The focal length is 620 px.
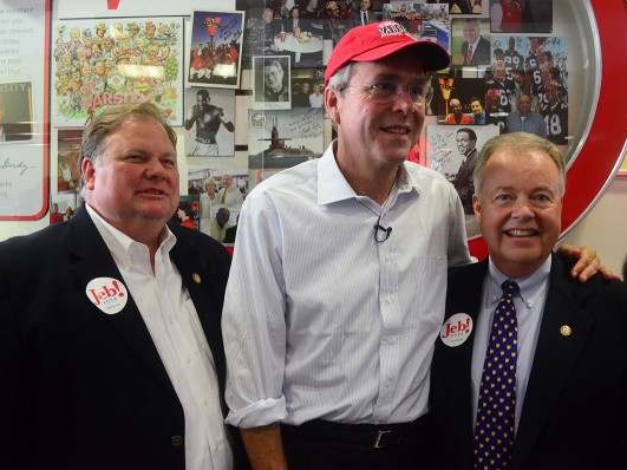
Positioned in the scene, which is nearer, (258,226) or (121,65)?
(258,226)

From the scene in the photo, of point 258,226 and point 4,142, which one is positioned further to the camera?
point 4,142

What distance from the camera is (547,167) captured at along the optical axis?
63.3 inches

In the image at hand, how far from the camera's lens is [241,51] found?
2314 mm

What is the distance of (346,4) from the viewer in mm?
2290

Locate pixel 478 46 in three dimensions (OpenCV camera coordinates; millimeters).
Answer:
(618, -704, 2303)

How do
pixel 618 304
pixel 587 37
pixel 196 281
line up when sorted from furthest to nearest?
pixel 587 37 → pixel 196 281 → pixel 618 304

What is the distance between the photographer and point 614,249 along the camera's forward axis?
7.77 ft

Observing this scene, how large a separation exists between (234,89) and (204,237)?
62cm

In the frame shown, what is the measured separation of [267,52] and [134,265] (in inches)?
40.9

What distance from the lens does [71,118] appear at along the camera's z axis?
2.39 m

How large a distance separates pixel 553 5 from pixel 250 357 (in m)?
1.70

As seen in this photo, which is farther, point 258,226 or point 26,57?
point 26,57

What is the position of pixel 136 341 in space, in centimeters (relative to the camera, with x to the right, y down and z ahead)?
(-44, 27, 154)

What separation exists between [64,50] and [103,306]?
50.9 inches

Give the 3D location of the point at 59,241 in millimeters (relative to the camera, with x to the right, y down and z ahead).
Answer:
(-666, 17, 1622)

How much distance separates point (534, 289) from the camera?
64.6 inches

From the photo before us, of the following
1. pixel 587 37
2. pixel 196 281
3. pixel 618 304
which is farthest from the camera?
pixel 587 37

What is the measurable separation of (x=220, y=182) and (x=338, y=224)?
803 mm

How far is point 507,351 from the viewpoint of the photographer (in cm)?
156

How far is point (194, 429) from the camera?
63.4 inches

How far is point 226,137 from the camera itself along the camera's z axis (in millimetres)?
2340

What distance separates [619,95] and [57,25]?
6.89 feet
